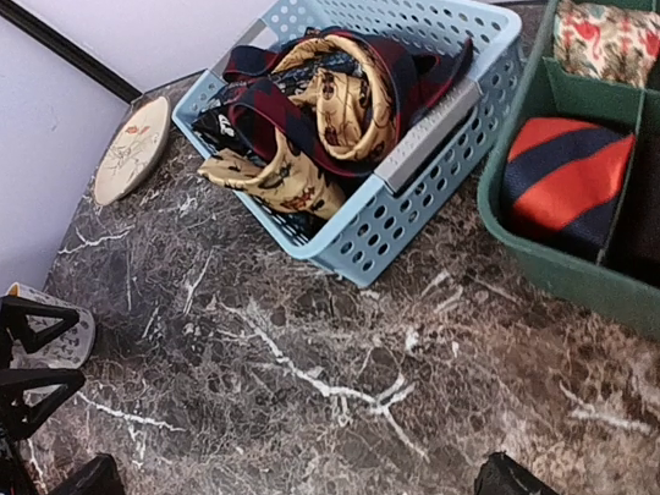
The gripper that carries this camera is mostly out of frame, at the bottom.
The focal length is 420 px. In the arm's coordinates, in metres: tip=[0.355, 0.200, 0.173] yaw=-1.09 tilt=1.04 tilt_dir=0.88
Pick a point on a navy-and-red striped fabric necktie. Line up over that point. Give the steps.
Navy-and-red striped fabric necktie: pixel (567, 166)
Where the gripper would land: (455, 467)
Gap right in the image ≈ 0.095 m
Gap up in the image ≈ 0.121 m
Image right, in the arm's axes = (cos(yaw), sin(yaw)) = (cos(-1.09), sin(-1.09)) = (0.462, -0.887)
Image up, in the arm's axes = (-sin(yaw), cos(yaw)) = (0.887, 0.462)
Move = gap right * image right + gap up * image up = 0.095 * (0.462, -0.887) + 0.121 * (0.887, 0.462) = (0.151, -0.028) m
Target = tip + move = (0.355, 0.200) + (0.151, -0.028) = (0.506, 0.172) m
Distance to move = sqrt(0.151^2 + (-0.028)^2) = 0.154 m
Lined up already (within 0.02 m)? 0.154 >= 0.02, so no
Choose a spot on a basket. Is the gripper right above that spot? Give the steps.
Basket: pixel (366, 237)
Where the gripper would land: (455, 467)
Gap right in the image ≈ -0.026 m
Gap up in the image ≈ 0.138 m
Image right, in the arm's axes = (cos(yaw), sin(yaw)) = (cos(-1.09), sin(-1.09)) = (0.462, -0.887)
Image up, in the arm's axes = (-sin(yaw), cos(yaw)) = (0.887, 0.462)
Move = gap right * image right + gap up * image up = -0.026 * (0.462, -0.887) + 0.138 * (0.887, 0.462) = (0.110, 0.087) m
Target = tip + move = (0.355, 0.200) + (0.110, 0.087) = (0.465, 0.287) m
Distance to move = sqrt(0.110^2 + 0.087^2) = 0.140 m
Lined up (within 0.02 m)? 0.140 >= 0.02, so no
